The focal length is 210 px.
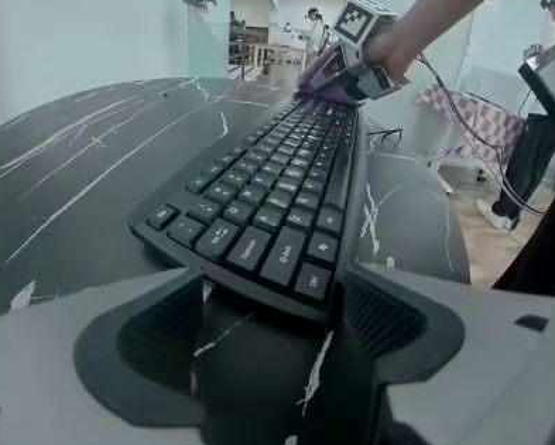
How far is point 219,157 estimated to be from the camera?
0.560 ft

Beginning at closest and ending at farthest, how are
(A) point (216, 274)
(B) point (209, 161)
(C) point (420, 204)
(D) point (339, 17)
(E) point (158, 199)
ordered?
(A) point (216, 274)
(E) point (158, 199)
(B) point (209, 161)
(C) point (420, 204)
(D) point (339, 17)

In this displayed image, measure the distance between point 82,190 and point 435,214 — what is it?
1.083 feet

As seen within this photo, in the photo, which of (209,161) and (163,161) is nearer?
(209,161)

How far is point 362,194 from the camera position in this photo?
0.173m

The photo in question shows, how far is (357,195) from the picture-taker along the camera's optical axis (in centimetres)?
16.7

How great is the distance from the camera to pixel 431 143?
58.22 inches

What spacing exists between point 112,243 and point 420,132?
216.3 centimetres

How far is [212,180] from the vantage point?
0.150m

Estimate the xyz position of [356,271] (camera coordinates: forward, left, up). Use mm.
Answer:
(86, -32, -21)

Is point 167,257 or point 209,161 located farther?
point 209,161

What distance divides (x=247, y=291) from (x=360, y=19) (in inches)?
14.31

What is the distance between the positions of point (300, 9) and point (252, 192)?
4803mm

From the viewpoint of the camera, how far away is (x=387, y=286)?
70mm

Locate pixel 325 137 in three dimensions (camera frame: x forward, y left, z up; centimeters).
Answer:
(22.8, -5.7, 9.7)

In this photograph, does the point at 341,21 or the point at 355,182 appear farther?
the point at 341,21

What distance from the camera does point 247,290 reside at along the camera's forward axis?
4.11 inches

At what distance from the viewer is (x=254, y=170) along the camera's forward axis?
0.164 m

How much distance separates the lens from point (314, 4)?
265.5 cm

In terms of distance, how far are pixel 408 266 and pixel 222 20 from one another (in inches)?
61.57

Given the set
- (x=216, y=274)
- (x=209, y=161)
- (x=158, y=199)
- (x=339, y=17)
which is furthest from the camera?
(x=339, y=17)

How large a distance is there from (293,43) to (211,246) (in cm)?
463.4

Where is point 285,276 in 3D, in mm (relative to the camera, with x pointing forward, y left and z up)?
(108, -4, -27)
